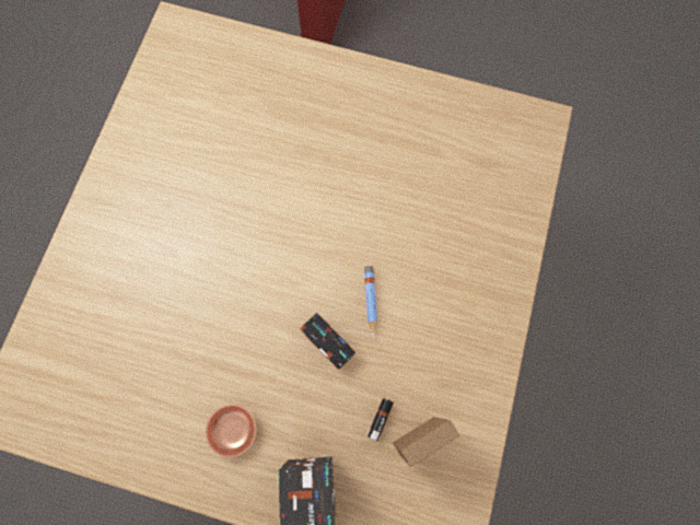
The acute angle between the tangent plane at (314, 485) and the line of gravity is 90°.
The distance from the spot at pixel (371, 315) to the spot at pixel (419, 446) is 25.4cm.
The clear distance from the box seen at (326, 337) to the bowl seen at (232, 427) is 15.5cm.
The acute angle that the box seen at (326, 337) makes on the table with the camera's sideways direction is 45°.
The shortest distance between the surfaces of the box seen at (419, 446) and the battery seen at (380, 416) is 2.4cm.
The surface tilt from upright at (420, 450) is 90°.
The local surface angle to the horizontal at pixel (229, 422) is 2°.
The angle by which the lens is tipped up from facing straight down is 15°.
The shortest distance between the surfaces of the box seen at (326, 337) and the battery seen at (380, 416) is 8.7cm.
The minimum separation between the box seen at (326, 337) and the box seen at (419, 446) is 15.2cm.
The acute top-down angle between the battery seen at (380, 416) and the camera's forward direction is 22°.
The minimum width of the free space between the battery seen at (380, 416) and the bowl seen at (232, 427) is 18.6cm.
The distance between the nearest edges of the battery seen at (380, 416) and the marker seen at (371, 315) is 10.5cm.
